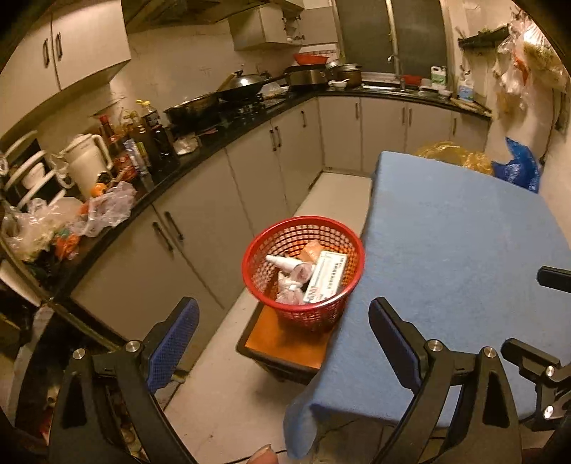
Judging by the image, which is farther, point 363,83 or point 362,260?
point 363,83

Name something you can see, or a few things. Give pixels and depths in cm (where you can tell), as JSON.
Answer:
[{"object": "round red plastic mesh basket", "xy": [303, 271]}, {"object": "white carton", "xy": [327, 277], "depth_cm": 37.7}, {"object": "orange-topped stool", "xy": [286, 343], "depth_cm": 42.9}, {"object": "small white bottle", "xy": [282, 262], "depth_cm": 41.2}]

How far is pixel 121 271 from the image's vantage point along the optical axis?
1.727ft

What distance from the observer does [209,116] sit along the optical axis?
949 mm

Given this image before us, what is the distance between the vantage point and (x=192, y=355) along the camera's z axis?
875 millimetres

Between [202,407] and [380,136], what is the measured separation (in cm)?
211.8

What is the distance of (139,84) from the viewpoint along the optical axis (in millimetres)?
760

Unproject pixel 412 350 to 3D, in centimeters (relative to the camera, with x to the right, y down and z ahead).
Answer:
(4.9, 4.3, 6.5)

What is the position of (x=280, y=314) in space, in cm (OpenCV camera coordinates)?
(-0.7, 16.0, 43.3)

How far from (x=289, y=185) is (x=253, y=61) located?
48.63 inches

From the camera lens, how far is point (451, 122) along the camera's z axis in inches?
43.34

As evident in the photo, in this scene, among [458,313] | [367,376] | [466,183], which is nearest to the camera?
[367,376]

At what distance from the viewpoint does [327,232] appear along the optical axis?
430mm

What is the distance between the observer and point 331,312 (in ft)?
1.12

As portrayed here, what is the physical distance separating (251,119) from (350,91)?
3.174ft

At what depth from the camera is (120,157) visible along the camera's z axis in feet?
1.85

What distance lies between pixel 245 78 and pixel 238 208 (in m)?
0.87

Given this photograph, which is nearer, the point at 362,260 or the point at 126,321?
the point at 362,260
